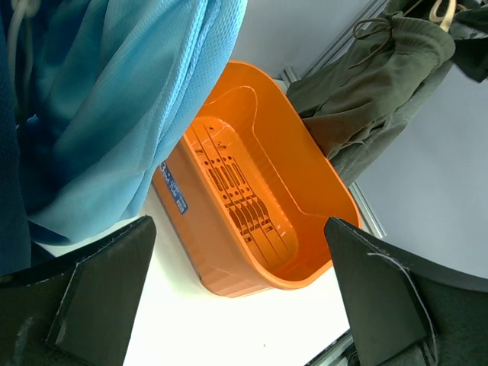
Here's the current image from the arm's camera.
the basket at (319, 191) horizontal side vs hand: right
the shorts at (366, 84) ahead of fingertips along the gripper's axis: 36.4 centimeters
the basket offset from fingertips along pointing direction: 27.5 centimeters
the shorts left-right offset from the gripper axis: right: 20.0 centimeters
